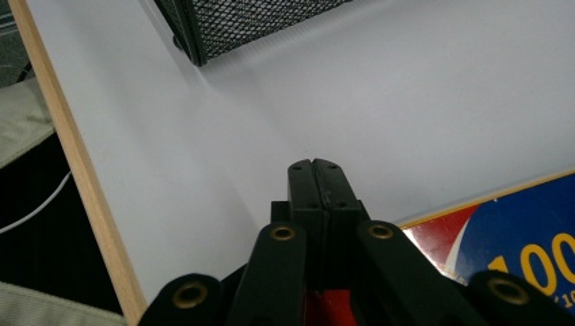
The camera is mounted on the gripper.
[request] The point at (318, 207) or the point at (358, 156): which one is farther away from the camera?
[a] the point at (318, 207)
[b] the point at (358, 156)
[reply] b
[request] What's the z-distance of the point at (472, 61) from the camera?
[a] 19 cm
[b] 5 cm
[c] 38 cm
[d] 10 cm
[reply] a
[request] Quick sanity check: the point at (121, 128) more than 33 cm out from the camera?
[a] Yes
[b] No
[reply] b
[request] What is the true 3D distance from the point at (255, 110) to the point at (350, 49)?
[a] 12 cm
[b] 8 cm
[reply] b
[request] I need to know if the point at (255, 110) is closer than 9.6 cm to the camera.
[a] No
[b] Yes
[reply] a
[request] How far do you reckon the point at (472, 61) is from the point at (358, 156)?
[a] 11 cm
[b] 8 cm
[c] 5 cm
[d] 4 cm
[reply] a
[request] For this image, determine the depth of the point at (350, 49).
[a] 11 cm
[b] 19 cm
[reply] b
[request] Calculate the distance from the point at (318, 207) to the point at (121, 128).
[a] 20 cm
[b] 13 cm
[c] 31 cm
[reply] b
